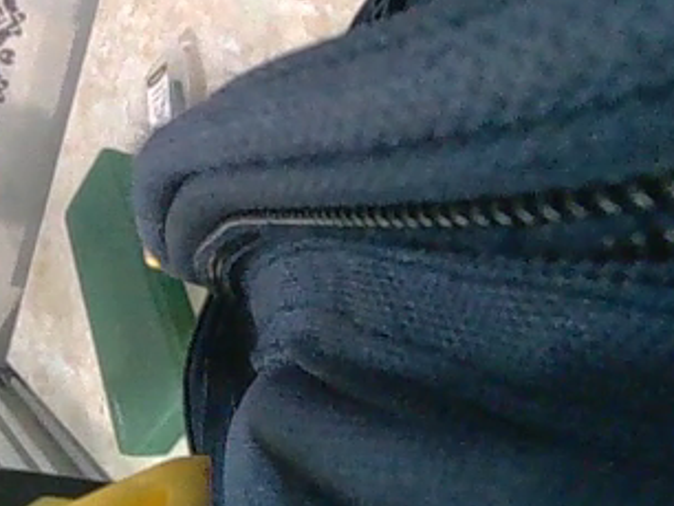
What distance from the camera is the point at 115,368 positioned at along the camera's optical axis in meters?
0.494

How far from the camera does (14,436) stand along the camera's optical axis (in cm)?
65.5

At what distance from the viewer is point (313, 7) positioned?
17.59 inches

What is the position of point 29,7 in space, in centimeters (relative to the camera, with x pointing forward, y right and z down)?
(70.6, -26.3, -21.0)

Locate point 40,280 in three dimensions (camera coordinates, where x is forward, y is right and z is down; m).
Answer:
(0.673, -0.236, 0.022)

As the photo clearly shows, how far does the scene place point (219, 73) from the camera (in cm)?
50.9

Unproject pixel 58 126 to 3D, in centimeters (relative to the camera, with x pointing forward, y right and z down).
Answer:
(74.5, -24.8, -11.2)

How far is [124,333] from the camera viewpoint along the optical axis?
49.5 centimetres

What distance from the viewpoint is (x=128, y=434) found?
472 mm

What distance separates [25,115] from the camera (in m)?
0.725

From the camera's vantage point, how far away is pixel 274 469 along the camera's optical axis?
0.242ft

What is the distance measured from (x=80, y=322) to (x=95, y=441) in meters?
0.090

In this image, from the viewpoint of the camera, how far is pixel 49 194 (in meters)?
0.686
